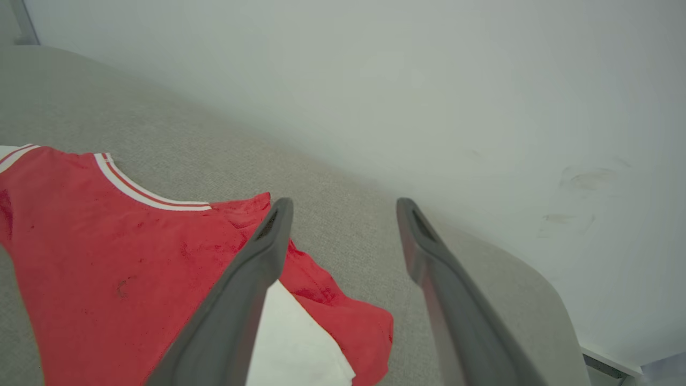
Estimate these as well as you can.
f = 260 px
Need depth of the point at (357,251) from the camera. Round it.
Approximately 32 cm.
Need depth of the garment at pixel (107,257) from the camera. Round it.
Approximately 21 cm.
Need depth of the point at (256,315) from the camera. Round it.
Approximately 7 cm.
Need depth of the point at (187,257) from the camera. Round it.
Approximately 23 cm.
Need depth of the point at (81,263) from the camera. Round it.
Approximately 20 cm.
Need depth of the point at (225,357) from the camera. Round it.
Approximately 6 cm.
